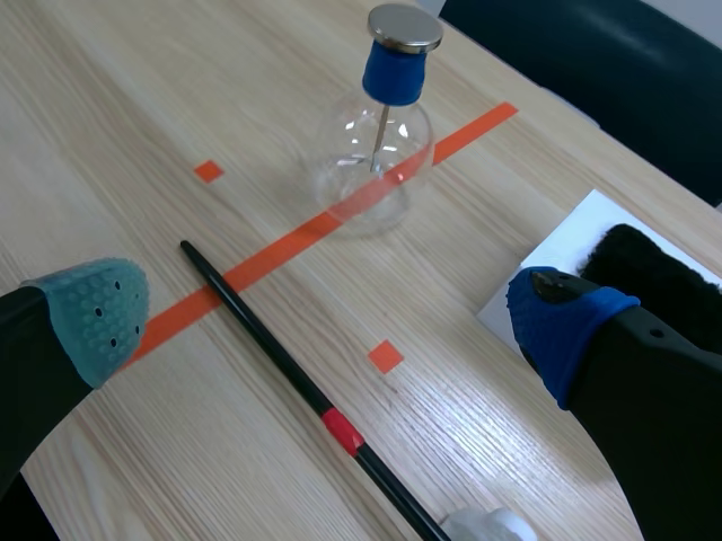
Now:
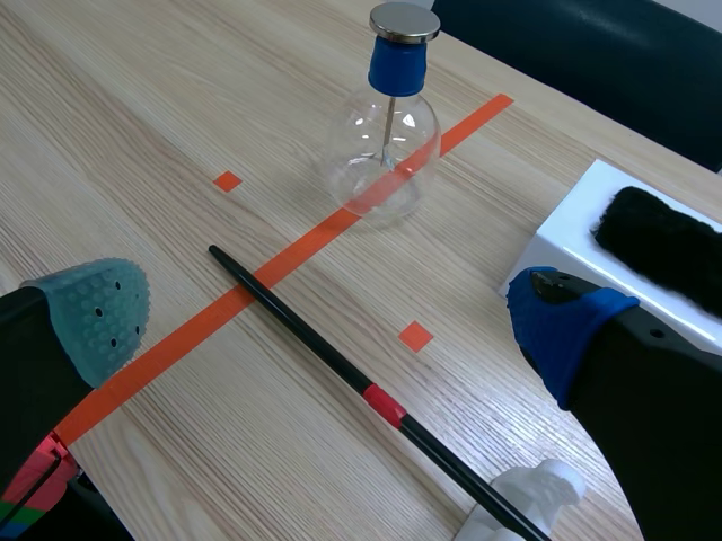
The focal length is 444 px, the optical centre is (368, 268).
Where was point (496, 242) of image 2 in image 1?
[482, 263]
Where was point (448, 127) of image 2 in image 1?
[445, 135]
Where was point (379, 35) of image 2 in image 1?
[376, 40]
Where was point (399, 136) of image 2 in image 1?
[390, 146]
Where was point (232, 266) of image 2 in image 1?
[203, 265]
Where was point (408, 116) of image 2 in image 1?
[402, 126]
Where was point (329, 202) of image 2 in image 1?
[313, 204]
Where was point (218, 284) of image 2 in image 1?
[186, 283]
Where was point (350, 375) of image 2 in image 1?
[311, 396]
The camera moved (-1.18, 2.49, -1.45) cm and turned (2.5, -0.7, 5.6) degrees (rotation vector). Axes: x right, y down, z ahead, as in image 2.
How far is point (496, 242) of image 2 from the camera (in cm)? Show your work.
Match in image 1: (482, 263)
Lens distortion: small
With the camera's turn undone = (482, 263) rotated by (-2.5, 0.7, -5.6) degrees = (488, 271)
Disparity in y = 271 - 242 = 29 px
Pixels from centre = 271 - 268 = 3 px
Depth = (focal length * move down - pixels from centre * move ahead) / disparity = (444 * 2.49 - 3 * (-1.45)) / 29 = (1105.56 - (-4.35)) / 29 = 1109.91 / 29 = 38.3 cm
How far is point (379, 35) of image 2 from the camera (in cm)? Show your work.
Match in image 1: (376, 40)
Lens distortion: small
With the camera's turn undone = (376, 40) rotated by (-2.5, 0.7, -5.6) degrees = (360, 64)
Disparity in y = 64 - 35 = 29 px
Pixels from centre = 64 - 268 = -204 px
Depth = (focal length * move down - pixels from centre * move ahead) / disparity = (444 * 2.49 - (-204) * (-1.45)) / 29 = (1105.56 - 295.8) / 29 = 809.76 / 29 = 27.9 cm
